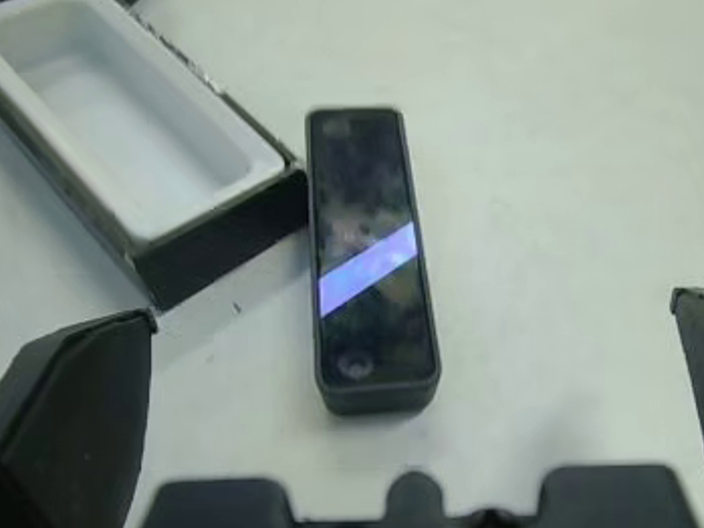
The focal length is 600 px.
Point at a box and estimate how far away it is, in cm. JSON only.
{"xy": [162, 164], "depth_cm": 16.8}
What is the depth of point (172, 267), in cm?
14.0
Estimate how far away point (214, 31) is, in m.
0.20
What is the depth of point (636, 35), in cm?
22.3
